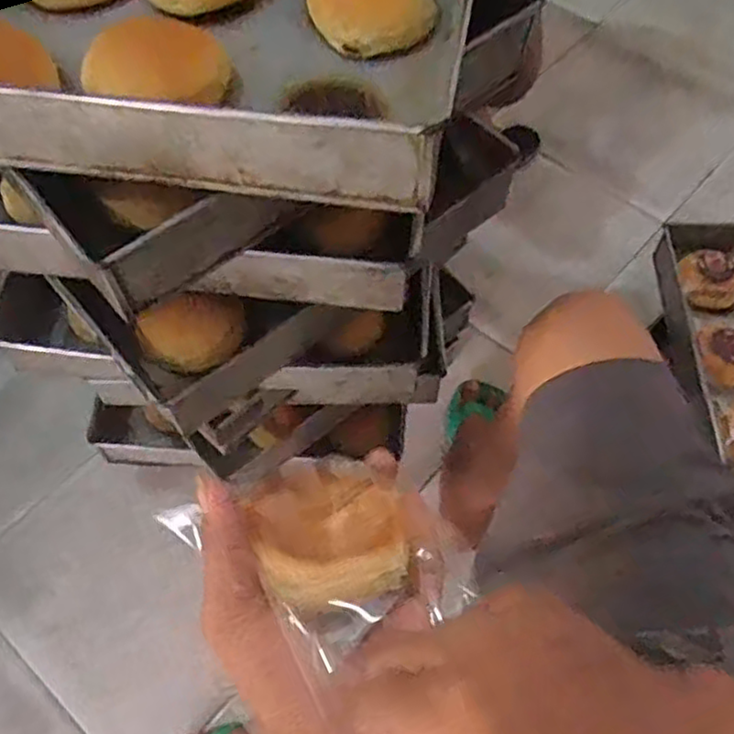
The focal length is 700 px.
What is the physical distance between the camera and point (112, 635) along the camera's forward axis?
87.9cm

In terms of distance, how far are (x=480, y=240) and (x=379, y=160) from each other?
0.719 m

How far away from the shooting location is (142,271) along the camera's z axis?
0.462 m

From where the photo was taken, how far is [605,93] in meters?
1.334

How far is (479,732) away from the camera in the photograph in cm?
22.5

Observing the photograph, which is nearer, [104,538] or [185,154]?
[185,154]

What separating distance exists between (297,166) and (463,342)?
70.9cm

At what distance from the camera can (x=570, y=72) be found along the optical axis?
1266 mm

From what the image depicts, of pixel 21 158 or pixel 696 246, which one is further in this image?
pixel 696 246

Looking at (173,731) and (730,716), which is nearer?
(730,716)

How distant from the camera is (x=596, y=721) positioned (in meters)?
0.220

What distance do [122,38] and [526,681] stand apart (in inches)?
17.75

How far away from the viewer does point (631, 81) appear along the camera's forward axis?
1350 millimetres

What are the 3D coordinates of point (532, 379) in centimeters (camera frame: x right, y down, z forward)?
(13.2, 1.1, 55.8)

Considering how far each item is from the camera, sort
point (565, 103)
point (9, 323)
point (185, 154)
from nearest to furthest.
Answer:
point (185, 154)
point (9, 323)
point (565, 103)

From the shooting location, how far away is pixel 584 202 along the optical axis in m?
1.263

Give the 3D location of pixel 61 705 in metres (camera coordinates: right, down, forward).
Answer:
(-0.378, 0.419, 0.833)

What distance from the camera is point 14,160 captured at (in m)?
0.457

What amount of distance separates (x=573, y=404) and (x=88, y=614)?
722mm

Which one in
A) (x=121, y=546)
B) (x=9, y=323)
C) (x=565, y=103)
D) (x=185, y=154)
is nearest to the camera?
(x=185, y=154)

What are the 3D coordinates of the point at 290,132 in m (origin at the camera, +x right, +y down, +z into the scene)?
(-0.043, -0.132, 0.404)

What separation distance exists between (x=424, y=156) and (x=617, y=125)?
1054 mm

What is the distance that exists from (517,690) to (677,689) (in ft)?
0.199
